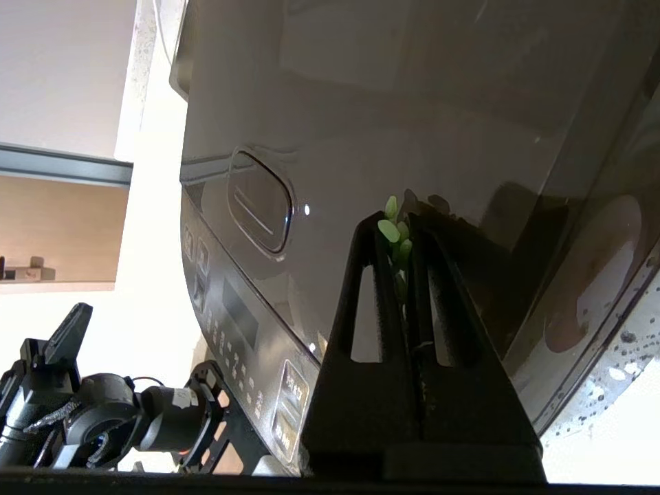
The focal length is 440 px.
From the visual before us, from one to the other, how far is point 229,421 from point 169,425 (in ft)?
0.249

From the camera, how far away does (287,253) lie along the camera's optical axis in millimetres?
200

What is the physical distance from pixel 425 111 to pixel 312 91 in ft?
0.200

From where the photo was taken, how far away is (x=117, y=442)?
0.559 m

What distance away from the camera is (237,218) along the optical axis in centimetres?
23.7

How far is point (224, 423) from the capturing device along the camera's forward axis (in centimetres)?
62.0

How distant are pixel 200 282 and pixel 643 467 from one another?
28.4 cm

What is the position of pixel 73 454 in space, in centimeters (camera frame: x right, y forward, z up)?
(-29.7, 53.1, -24.1)

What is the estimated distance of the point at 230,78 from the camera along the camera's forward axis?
0.229 m

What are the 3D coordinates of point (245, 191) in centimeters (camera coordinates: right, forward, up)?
(-4.2, 22.7, 2.8)

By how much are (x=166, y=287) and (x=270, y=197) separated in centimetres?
75.5

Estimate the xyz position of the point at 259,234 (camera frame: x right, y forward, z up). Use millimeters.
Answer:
(-34, 219, 6)

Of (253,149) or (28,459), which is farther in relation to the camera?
(28,459)

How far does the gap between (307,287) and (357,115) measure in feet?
0.240

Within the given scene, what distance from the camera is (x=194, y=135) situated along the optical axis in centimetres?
27.0

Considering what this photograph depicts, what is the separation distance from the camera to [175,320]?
850 mm

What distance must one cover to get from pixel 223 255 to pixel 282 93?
0.102 meters

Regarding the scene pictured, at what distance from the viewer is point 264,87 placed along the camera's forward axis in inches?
8.09

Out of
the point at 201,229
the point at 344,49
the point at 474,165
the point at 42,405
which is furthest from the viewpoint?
the point at 42,405

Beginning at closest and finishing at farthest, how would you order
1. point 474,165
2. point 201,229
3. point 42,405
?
point 474,165 < point 201,229 < point 42,405

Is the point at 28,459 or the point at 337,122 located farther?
the point at 28,459

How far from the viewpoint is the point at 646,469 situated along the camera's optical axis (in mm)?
239

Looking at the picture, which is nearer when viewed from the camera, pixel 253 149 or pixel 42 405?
pixel 253 149
